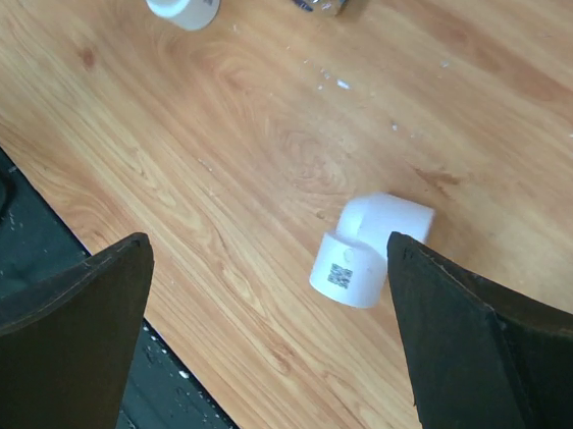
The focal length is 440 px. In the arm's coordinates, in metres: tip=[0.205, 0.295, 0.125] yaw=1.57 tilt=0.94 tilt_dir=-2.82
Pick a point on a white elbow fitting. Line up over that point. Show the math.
White elbow fitting: at (351, 267)
Spot straight below the gripper: (339, 218)
Offset right in the image: about 0.016 m
Offset up in the image: about -0.021 m
Image right, in the arm's axes = (cos(yaw), sin(yaw)) = (cos(1.57), sin(1.57)) = (0.001, 1.000)
Image up, in the arm's axes = (-sin(yaw), cos(yaw)) = (-1.000, 0.001)
Move = offset right * image right + offset up * image up = 0.016 * (0.001, 1.000) + (-0.021) * (-1.000, 0.001) = (0.021, 0.016) m
Goal = tip + move = (0.205, 0.295) + (0.021, 0.016) = (0.226, 0.311) m
Length of the move = sqrt(0.021^2 + 0.016^2) = 0.026 m
Lined up already (within 0.02 m)? 0.026 >= 0.02, so no
